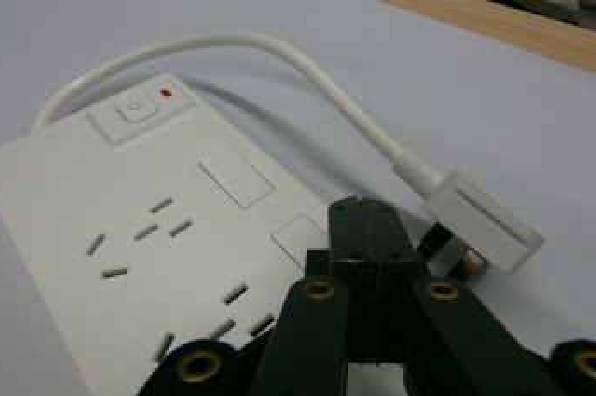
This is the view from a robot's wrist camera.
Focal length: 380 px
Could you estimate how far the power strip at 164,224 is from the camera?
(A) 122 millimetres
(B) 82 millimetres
A
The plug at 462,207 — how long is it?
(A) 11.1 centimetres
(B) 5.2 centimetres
B
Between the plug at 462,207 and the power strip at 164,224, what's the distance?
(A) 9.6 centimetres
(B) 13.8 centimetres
A
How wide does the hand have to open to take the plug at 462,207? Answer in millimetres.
15 millimetres
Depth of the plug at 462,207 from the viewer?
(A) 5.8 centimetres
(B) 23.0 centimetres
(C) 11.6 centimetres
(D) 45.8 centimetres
C
